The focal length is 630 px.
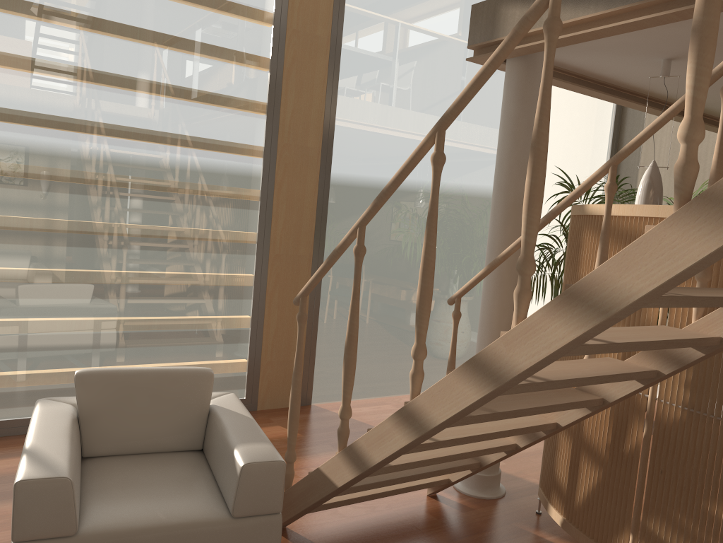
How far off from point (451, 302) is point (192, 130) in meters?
2.09

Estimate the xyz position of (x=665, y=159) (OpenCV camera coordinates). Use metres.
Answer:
(2.98, -1.10, 6.14)

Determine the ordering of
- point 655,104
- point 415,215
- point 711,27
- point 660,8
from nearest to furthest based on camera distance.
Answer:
point 711,27, point 660,8, point 655,104, point 415,215

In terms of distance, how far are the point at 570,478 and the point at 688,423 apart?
717 millimetres

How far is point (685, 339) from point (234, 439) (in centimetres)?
167

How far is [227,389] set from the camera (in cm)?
449

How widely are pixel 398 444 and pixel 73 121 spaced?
112 inches

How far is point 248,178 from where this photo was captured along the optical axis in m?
4.39

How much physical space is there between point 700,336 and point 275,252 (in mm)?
3043

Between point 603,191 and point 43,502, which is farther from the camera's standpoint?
point 603,191

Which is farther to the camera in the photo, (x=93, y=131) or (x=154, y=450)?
(x=93, y=131)

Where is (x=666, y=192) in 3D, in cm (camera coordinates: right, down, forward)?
(298, -77, 613)

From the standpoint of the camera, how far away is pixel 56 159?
371cm

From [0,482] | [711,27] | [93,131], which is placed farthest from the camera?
[93,131]

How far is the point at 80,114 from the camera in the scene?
12.3 ft

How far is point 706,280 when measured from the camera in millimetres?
2229

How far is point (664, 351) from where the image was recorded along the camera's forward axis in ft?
7.65

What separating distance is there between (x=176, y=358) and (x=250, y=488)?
220 centimetres

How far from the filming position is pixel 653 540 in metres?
2.52

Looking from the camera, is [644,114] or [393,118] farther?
[644,114]

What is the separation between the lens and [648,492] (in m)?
2.55

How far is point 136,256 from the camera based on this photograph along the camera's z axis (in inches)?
159

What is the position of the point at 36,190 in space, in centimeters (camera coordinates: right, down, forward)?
(-191, -47, 367)
